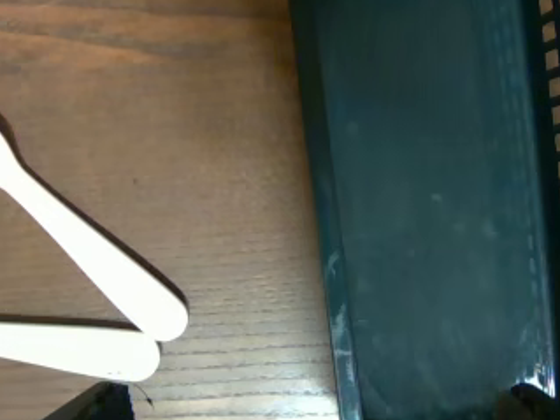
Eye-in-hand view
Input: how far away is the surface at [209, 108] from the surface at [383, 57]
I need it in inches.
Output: About 3.3 inches.
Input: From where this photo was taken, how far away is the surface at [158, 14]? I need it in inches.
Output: About 10.4 inches.
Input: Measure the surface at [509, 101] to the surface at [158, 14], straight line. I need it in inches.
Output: About 6.6 inches.
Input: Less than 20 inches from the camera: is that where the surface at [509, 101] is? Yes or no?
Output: Yes.
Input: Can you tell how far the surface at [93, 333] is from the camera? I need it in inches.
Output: About 10.5 inches.
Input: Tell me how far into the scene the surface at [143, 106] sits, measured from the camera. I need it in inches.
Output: About 10.4 inches.
